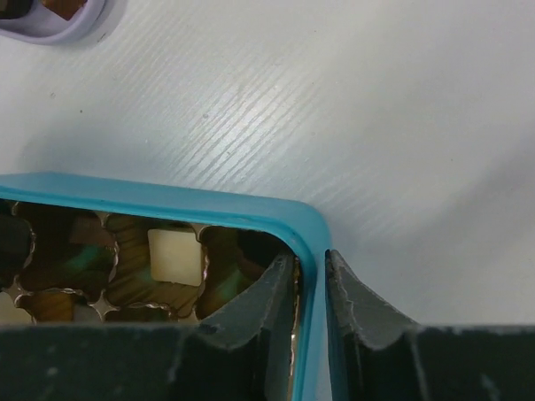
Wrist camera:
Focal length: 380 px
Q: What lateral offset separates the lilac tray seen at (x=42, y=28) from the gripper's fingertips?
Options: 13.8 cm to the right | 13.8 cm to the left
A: 13.8 cm to the left
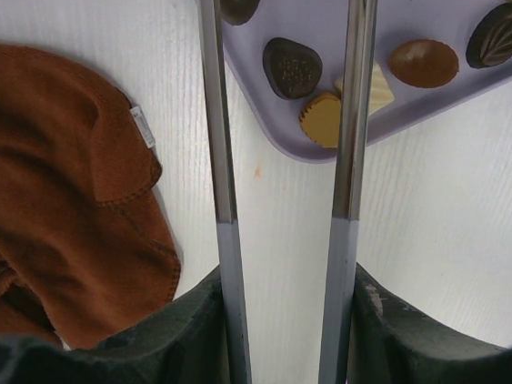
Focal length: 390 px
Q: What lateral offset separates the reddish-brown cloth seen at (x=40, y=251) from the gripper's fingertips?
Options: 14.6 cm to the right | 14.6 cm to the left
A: 14.6 cm to the left
